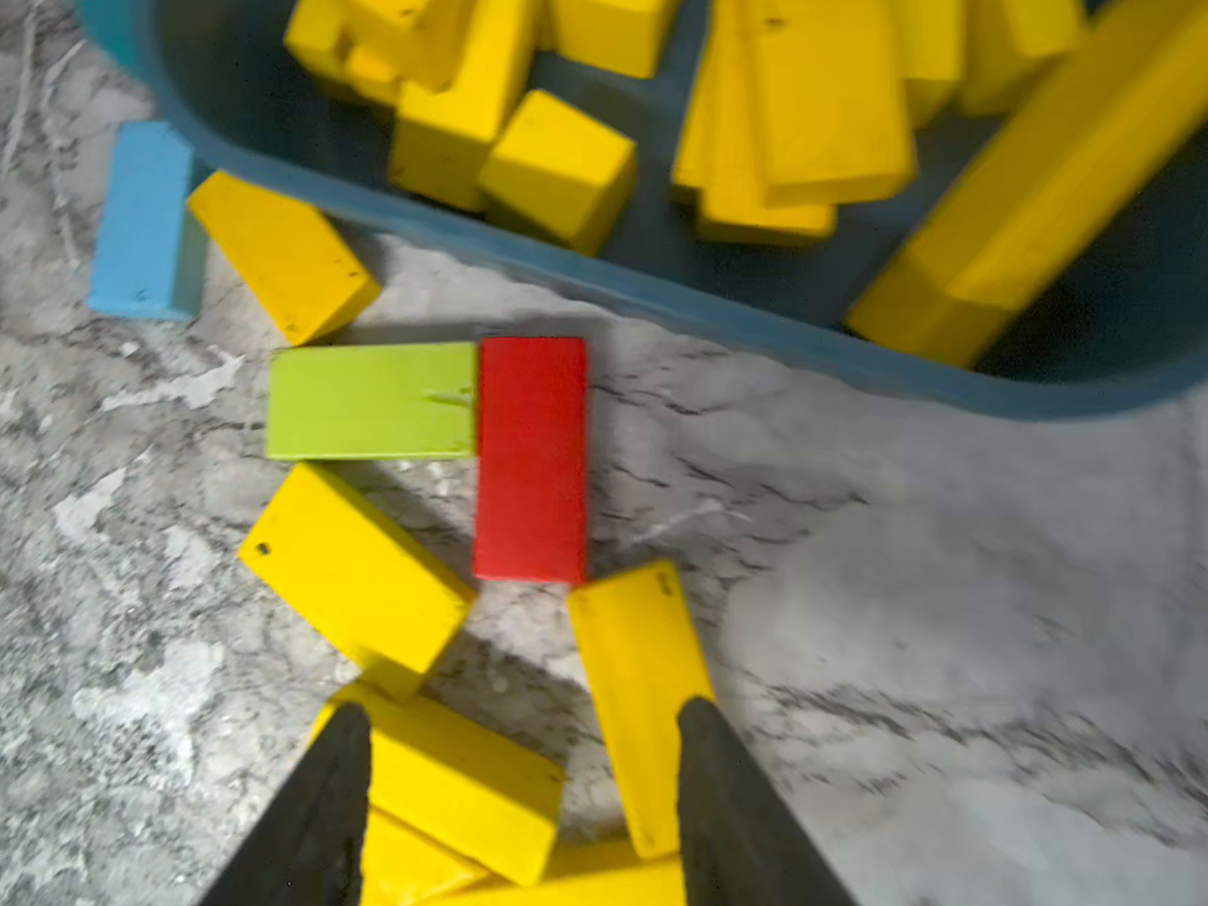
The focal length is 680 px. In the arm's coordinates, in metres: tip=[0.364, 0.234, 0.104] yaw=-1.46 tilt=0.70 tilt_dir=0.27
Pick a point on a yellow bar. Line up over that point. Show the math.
Yellow bar: pixel (344, 566)
Where the gripper would land: (572, 643)
Offset right in the image ≈ -0.059 m
Offset up in the image ≈ 0.019 m
Image right, in the arm's axes = (cos(yaw), sin(yaw)) = (cos(-1.46), sin(-1.46)) = (0.111, -0.994)
Image up, in the arm's axes = (-sin(yaw), cos(yaw)) = (0.994, 0.111)
Move = offset right × image right + offset up × image up = -0.059 × (0.111, -0.994) + 0.019 × (0.994, 0.111) = (0.012, 0.061) m
New position = tip + move = (0.364, 0.234) + (0.012, 0.061) = (0.376, 0.295) m
Distance to move = √(0.012² + 0.061²) = 0.062 m
Already lined up (within 0.02 m)? 0.062 ≥ 0.02, so no
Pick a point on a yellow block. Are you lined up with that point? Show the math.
Yellow block: pixel (1177, 41)
Where the gripper would land: (572, 643)
Offset right in the image ≈ 0.126 m
Offset up in the image ≈ 0.116 m
Image right, in the arm's axes = (cos(yaw), sin(yaw)) = (cos(-1.46), sin(-1.46)) = (0.111, -0.994)
Image up, in the arm's axes = (-sin(yaw), cos(yaw)) = (0.994, 0.111)
Move = offset right × image right + offset up × image up = 0.126 × (0.111, -0.994) + 0.116 × (0.994, 0.111) = (0.129, -0.112) m
New position = tip + move = (0.364, 0.234) + (0.129, -0.112) = (0.493, 0.122) m
Distance to move = √(0.129² + (-0.112)²) = 0.171 m
Lined up (within 0.02 m)? 0.171 ≥ 0.02, so no
